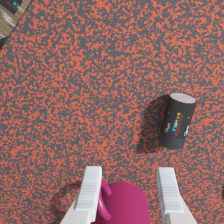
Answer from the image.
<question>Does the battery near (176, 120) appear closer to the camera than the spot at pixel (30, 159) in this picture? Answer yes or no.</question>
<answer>Yes</answer>
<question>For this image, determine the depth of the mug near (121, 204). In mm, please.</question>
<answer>337 millimetres</answer>
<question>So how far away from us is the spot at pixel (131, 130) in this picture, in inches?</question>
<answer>13.5 inches</answer>
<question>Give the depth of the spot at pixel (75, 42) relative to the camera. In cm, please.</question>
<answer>29.7 centimetres</answer>
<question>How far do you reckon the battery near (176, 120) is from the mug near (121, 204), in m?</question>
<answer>0.130 metres</answer>
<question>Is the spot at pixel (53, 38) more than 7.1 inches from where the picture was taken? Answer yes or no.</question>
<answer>Yes</answer>
